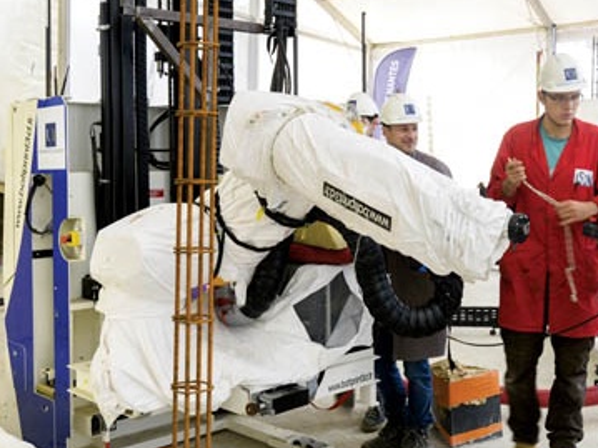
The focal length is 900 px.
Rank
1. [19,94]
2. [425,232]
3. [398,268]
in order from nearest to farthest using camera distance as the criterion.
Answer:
[425,232]
[398,268]
[19,94]

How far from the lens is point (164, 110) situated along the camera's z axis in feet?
13.1

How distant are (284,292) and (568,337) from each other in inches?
42.4

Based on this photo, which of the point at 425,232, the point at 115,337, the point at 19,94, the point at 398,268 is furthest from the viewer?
the point at 19,94

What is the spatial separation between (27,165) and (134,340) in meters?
1.09

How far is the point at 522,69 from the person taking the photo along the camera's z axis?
12498 millimetres

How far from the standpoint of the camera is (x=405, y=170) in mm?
2490

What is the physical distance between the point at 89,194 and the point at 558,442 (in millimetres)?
2124

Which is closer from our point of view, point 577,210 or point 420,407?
point 577,210

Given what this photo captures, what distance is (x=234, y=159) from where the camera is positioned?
279 cm

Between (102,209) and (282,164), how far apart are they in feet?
4.32

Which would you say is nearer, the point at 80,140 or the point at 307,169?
the point at 307,169

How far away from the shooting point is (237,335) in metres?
3.22

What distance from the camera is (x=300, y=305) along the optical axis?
11.0 feet

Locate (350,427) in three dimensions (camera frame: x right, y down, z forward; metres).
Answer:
(0.25, 1.00, 4.36)

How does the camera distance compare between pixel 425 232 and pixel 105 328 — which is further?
pixel 105 328

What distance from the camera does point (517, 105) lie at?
12637mm

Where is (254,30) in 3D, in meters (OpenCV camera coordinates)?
(-0.19, -0.84, 3.97)

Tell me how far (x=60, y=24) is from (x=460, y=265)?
26.7 ft

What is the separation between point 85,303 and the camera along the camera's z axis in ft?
12.1

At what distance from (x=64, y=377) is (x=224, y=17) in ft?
5.60

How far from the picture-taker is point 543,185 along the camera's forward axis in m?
3.34

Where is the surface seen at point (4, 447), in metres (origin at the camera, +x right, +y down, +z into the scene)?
(-0.93, 0.71, 2.86)
